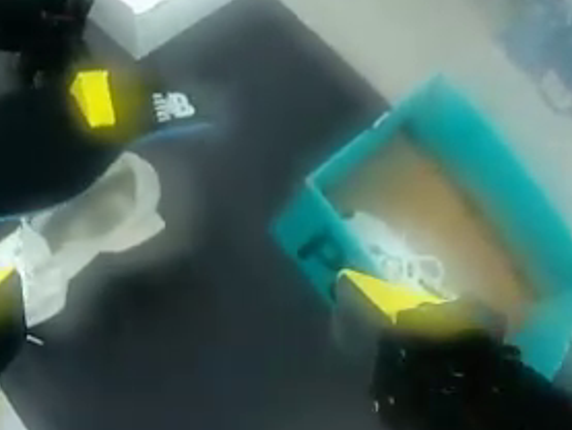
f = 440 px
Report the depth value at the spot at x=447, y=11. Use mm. The camera is 2124 millimeters from the spot at x=447, y=11.
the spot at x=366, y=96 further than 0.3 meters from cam yes
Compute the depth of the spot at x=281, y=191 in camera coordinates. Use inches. It's roughly 24.0 inches from the lens.
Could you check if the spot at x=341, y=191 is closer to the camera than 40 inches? yes
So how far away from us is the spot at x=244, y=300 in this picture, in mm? Depth: 548 millimeters.
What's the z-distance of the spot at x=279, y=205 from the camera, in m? It's about 0.602 meters away.
